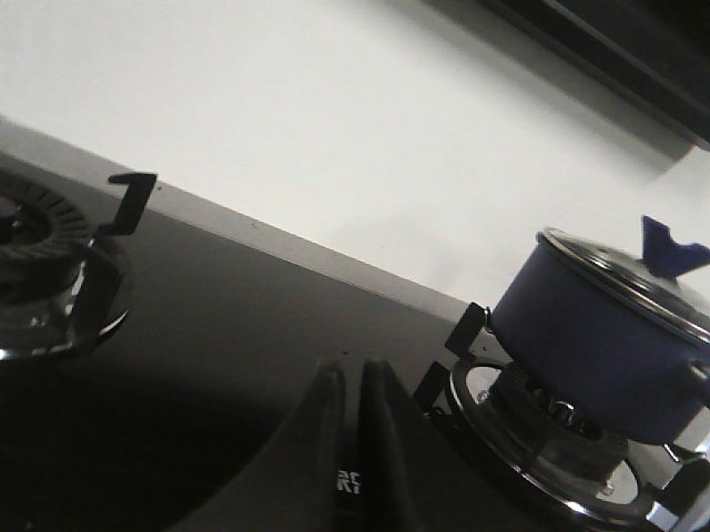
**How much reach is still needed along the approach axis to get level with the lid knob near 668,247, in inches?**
About 10.1 in along the axis.

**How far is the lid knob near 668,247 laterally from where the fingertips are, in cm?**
I'd say 22.0 cm to the right.

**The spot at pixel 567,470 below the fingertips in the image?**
Yes.

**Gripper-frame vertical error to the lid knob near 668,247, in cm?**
It's 6.5 cm down.

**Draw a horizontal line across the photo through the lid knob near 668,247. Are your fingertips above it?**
No.

